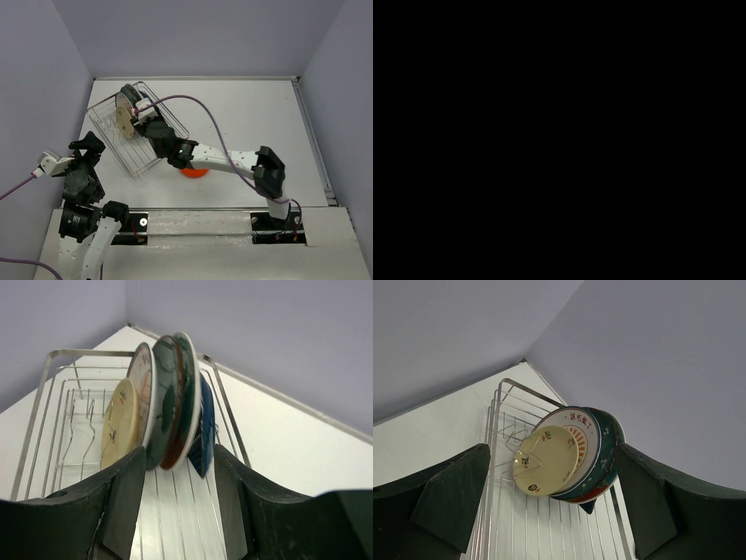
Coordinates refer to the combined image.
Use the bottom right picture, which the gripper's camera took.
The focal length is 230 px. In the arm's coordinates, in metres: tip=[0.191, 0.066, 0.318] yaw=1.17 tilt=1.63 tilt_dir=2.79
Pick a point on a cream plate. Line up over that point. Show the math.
Cream plate: at (546, 461)
Spot straight below the gripper: (419, 549)
Gap right in the picture ≈ 0.153 m
Gap up in the picture ≈ 0.168 m
Picture right, in the arm's axes = (cos(yaw), sin(yaw)) = (cos(1.17), sin(1.17)) = (0.390, 0.921)
Picture up, in the arm's axes = (-sin(yaw), cos(yaw)) = (-0.921, 0.390)
Move = gap right × picture right + gap up × picture up = 0.153 × (0.390, 0.921) + 0.168 × (-0.921, 0.390) = (-0.095, 0.206) m
Goal = tip + move = (0.191, 0.066) + (-0.095, 0.206) = (0.096, 0.272) m
Length of the move = √((-0.095)² + 0.206²) = 0.227 m
Lined up before moving (within 0.02 m)? 0.227 ≥ 0.02, so no
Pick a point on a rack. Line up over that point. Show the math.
Rack: at (498, 431)
Spot straight below the gripper: (419, 549)
Gap right in the picture ≈ 0.072 m
Gap up in the picture ≈ 0.259 m
Picture right, in the arm's axes = (cos(yaw), sin(yaw)) = (cos(1.17), sin(1.17)) = (0.390, 0.921)
Picture up, in the arm's axes = (-sin(yaw), cos(yaw)) = (-0.921, 0.390)
Move = gap right × picture right + gap up × picture up = 0.072 × (0.390, 0.921) + 0.259 × (-0.921, 0.390) = (-0.210, 0.167) m
Goal = tip + move = (0.191, 0.066) + (-0.210, 0.167) = (-0.019, 0.233) m
Length of the move = √((-0.210)² + 0.167²) = 0.268 m
Lined up before moving (within 0.02 m)? 0.268 ≥ 0.02, so no
